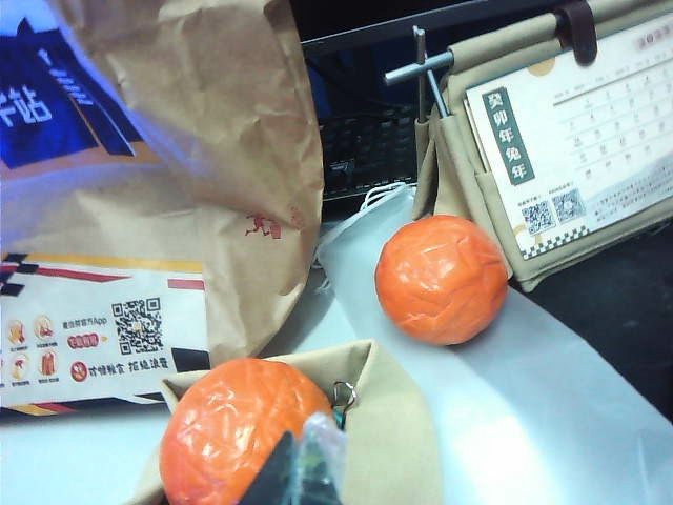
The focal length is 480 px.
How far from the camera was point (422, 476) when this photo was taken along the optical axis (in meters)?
0.220

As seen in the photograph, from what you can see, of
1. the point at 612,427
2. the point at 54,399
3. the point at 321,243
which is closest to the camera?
the point at 612,427

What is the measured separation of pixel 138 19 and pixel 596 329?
0.291m

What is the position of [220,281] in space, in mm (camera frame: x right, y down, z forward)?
(-74, 18, 288)

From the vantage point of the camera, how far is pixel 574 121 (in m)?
0.306

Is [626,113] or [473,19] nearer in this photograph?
[626,113]

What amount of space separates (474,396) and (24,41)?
28.8cm

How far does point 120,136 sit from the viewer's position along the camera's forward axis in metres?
0.257

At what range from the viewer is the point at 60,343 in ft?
0.940

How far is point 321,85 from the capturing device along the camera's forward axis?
1.786ft

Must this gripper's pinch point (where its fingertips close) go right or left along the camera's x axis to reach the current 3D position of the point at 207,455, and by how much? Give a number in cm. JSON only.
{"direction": "left", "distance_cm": 4.3}

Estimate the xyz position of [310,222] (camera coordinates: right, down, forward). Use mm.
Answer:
(-21, -18, 310)

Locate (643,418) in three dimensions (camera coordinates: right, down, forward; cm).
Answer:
(14.2, 7.9, 22.7)

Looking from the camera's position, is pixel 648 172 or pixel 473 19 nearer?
pixel 648 172

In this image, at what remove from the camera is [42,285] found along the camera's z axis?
0.286 metres

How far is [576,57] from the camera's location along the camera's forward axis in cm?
30.1

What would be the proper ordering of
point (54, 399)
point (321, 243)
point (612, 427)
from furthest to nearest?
point (321, 243) > point (54, 399) > point (612, 427)

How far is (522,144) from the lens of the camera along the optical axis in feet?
0.995

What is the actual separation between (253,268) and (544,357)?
0.582ft

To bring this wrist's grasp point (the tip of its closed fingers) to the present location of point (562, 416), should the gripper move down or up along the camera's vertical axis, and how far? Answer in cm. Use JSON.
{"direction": "down", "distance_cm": 4.5}

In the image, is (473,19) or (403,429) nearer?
(403,429)

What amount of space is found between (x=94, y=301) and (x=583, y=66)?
1.097 ft

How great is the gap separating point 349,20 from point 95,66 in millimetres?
290

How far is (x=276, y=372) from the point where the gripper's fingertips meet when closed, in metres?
0.122

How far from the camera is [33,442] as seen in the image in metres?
0.315

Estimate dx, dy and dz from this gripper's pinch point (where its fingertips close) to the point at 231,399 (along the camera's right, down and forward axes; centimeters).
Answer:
(-3.7, 2.4, 10.3)

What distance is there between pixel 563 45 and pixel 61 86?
28.9cm
